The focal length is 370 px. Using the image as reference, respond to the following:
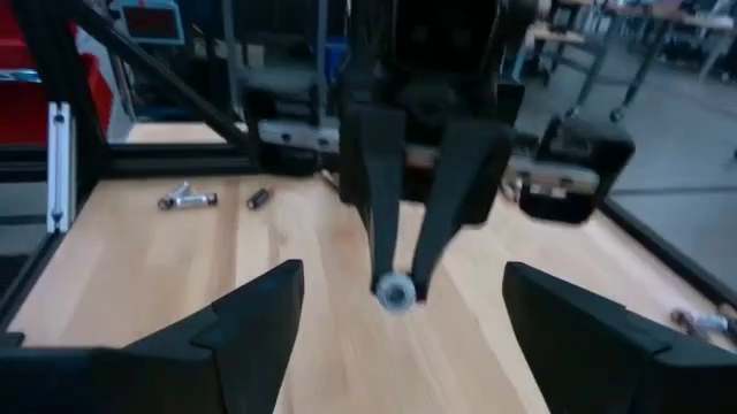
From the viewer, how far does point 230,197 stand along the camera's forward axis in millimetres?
504

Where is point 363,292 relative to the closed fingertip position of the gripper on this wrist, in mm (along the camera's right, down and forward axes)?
(-18, 70, 283)

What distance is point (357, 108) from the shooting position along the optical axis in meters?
0.161

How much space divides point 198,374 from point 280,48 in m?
3.223

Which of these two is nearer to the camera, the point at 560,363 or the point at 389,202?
the point at 560,363

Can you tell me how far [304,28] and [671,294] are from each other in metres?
3.122

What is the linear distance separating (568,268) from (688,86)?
6.172 meters

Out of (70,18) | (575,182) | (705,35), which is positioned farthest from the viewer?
(705,35)

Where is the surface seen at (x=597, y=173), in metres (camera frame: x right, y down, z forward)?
(0.106, -0.017, 0.173)

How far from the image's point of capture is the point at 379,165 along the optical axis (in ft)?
0.495

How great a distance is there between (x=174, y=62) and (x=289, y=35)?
1.052 metres

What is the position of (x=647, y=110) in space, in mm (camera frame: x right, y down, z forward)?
(2916, -1032, 3883)

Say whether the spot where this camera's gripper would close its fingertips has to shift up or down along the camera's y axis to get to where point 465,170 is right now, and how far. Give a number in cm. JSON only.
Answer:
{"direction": "up", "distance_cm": 3.4}

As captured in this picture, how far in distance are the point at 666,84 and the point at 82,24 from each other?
6.271 metres

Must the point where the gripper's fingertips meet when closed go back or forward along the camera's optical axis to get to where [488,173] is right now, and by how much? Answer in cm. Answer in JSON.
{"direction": "forward", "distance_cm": 5.3}

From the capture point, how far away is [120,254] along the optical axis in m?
0.398

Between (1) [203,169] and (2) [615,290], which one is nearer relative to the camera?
(2) [615,290]

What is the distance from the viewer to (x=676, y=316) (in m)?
0.403

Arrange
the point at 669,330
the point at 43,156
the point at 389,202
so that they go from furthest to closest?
the point at 43,156 → the point at 389,202 → the point at 669,330

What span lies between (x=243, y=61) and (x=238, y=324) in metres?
2.935

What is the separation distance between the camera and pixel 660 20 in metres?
3.132

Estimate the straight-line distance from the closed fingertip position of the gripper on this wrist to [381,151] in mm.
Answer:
62

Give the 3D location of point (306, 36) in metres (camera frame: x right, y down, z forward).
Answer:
(-0.522, -1.416, 3.040)

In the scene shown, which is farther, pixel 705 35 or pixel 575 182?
pixel 705 35

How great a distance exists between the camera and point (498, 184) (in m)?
0.168

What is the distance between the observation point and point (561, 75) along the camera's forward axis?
13.407 ft

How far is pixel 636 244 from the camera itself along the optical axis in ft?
1.695
